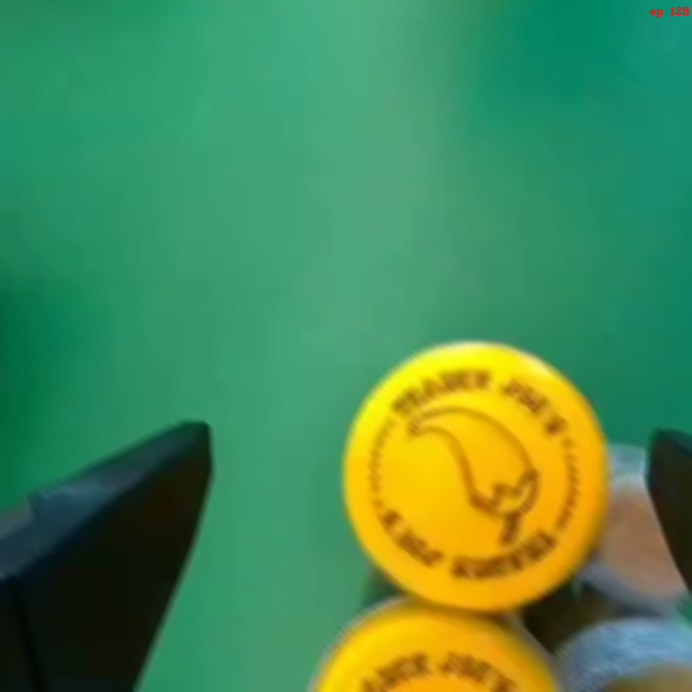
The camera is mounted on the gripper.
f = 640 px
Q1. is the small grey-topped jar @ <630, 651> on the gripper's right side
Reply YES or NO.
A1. YES

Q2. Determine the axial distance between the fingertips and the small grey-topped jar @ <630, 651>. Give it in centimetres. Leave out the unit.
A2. 1.8

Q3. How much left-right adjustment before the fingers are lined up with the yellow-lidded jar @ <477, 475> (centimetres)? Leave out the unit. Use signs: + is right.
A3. +1.0

